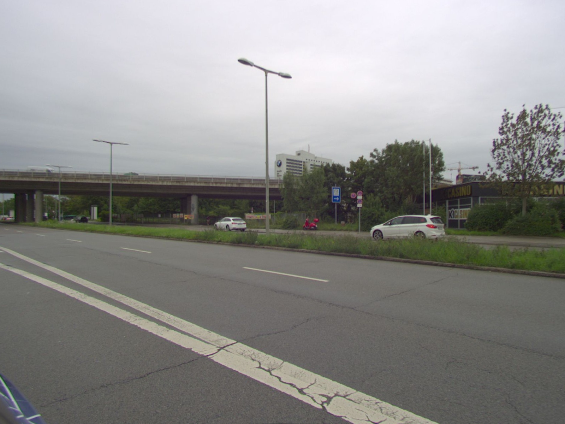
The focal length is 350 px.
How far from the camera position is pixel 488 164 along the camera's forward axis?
2325 centimetres

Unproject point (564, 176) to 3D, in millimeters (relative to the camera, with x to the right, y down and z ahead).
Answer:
(17743, -2160, 22112)

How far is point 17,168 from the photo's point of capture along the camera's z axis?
59255mm

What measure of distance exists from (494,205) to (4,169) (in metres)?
70.8

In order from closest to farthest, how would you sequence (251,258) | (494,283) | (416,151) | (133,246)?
(494,283) < (251,258) < (133,246) < (416,151)

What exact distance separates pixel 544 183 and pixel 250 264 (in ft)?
74.9

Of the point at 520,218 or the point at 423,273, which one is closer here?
the point at 423,273

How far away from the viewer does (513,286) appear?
720 centimetres

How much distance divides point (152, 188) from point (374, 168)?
130 ft

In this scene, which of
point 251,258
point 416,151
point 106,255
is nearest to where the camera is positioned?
point 251,258

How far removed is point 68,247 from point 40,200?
57089 mm

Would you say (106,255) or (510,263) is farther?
(106,255)

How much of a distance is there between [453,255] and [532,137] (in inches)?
797

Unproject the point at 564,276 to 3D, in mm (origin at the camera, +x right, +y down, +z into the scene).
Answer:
(6088, 1357, 7570)

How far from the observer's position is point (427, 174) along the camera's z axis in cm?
3509

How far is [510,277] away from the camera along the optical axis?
806cm

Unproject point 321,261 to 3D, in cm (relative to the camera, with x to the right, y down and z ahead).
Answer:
(121, 149, 1079)

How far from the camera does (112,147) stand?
1351 inches

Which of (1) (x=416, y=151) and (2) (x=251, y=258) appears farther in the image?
(1) (x=416, y=151)

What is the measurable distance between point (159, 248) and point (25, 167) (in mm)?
66327

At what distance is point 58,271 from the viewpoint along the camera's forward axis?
9.32 metres

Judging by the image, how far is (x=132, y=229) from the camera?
28353 millimetres

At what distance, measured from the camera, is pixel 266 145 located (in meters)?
17.1
